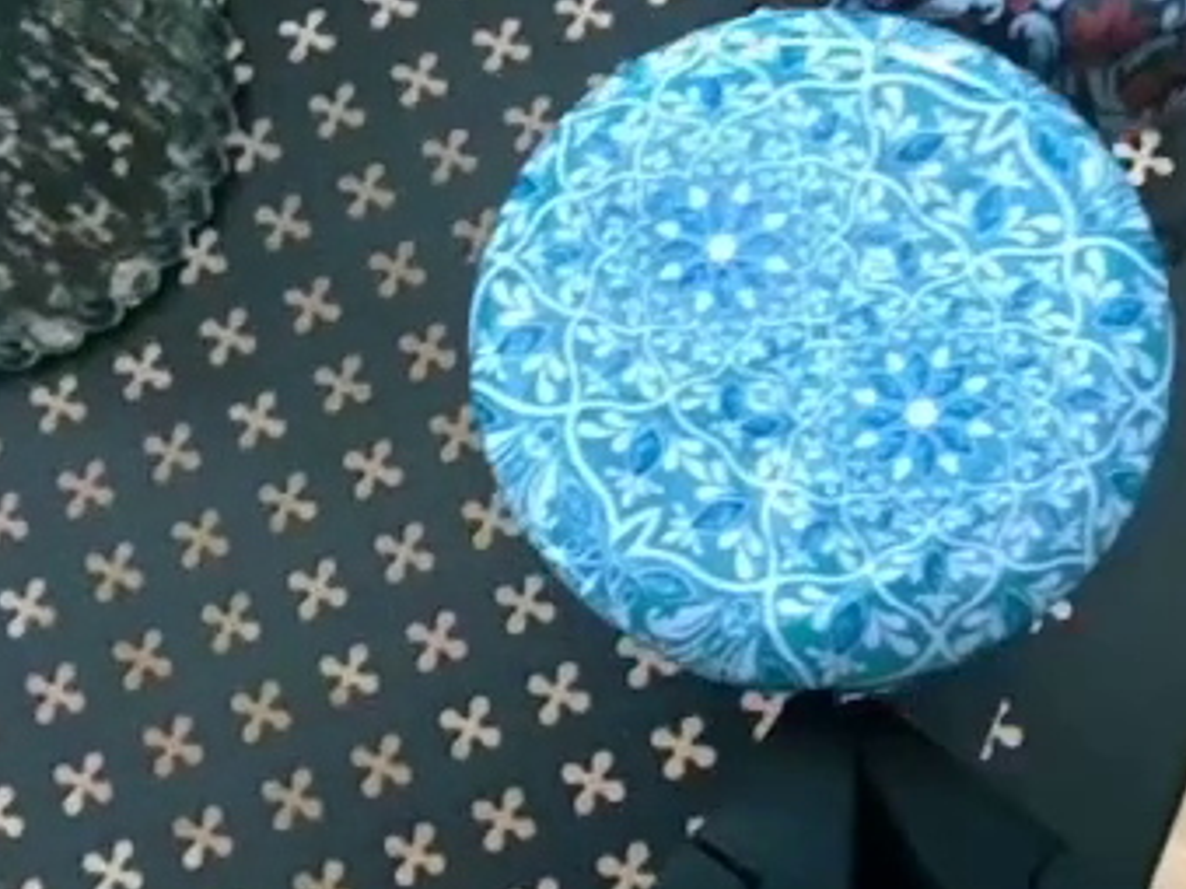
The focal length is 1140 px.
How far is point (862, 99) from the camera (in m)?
0.100
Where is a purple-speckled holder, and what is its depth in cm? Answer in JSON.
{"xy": [1124, 15], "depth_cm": 10.2}
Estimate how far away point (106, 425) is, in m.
0.139
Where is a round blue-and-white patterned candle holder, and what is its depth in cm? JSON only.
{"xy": [823, 330], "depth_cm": 9.7}
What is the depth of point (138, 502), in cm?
13.8
